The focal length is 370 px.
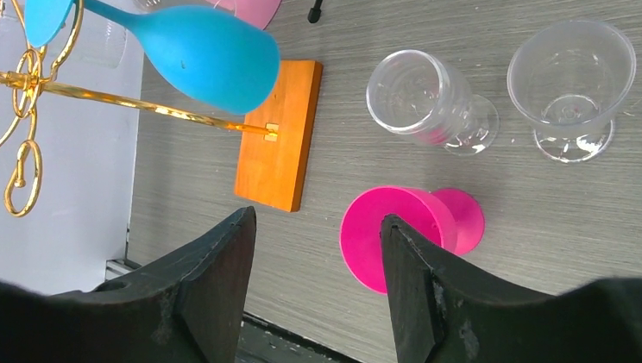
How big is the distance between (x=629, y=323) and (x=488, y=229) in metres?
0.394

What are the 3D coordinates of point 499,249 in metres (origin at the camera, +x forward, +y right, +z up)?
(0.388, 0.186, -0.071)

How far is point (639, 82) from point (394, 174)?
0.247m

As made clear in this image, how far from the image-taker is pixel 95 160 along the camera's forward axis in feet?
2.649

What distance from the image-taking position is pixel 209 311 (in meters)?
0.087

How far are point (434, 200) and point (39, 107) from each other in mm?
779

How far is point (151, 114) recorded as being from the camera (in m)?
0.774

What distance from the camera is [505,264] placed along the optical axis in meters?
0.384

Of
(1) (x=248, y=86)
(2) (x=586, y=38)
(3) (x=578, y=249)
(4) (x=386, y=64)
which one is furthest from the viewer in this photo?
(3) (x=578, y=249)

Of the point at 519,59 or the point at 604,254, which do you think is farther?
the point at 604,254

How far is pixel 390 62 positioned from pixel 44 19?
225 millimetres

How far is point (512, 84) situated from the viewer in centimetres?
19.7

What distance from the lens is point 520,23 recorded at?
0.378m

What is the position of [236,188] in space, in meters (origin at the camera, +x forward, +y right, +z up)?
(0.586, -0.132, -0.011)

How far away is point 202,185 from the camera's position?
669 mm

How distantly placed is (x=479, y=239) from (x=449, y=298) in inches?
14.22

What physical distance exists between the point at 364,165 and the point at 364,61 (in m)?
0.136

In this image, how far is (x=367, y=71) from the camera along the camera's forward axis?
480 mm

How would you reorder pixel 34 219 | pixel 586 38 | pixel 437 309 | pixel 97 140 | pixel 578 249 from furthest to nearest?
pixel 97 140 > pixel 34 219 > pixel 578 249 > pixel 586 38 > pixel 437 309

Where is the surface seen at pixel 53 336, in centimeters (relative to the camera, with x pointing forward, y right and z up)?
(4.2, -3.0, -1.8)

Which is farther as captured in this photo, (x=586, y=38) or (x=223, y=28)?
(x=223, y=28)

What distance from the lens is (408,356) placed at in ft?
0.315

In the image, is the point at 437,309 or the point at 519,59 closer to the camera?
the point at 437,309
